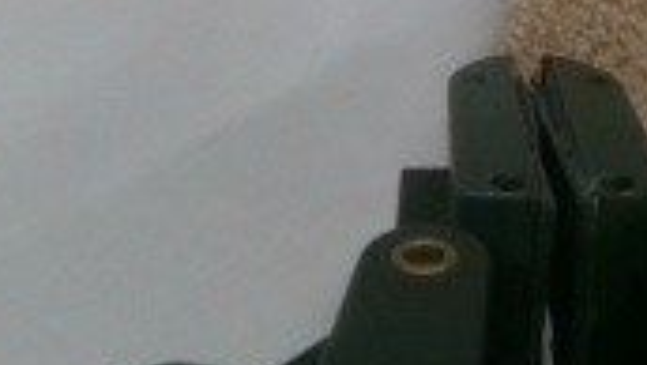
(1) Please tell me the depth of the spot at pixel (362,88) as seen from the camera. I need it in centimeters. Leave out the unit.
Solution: 13.5
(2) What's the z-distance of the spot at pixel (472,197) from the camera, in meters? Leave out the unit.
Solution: 0.075
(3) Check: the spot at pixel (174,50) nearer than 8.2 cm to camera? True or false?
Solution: False.
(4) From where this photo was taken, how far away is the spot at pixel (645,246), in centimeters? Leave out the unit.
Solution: 7.2
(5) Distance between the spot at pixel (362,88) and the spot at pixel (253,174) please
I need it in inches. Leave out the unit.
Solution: 0.9
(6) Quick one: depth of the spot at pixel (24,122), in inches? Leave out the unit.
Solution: 5.3
